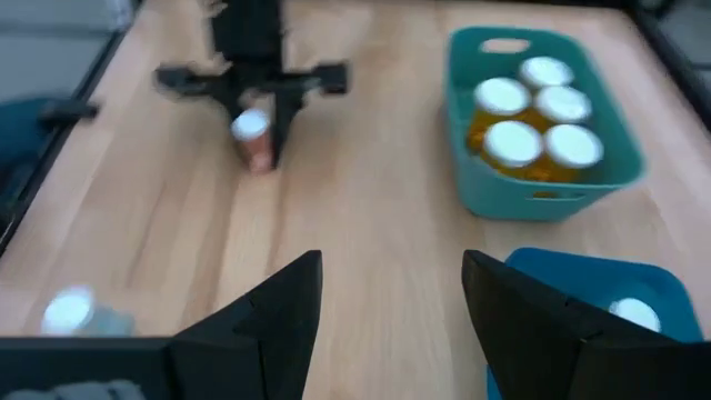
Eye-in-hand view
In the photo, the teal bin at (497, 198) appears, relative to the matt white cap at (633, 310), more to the left.
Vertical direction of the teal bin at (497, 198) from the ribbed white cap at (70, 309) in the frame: up
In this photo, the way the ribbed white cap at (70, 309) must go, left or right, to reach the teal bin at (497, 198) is right.
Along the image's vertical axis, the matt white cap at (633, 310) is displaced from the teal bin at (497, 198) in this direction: down.
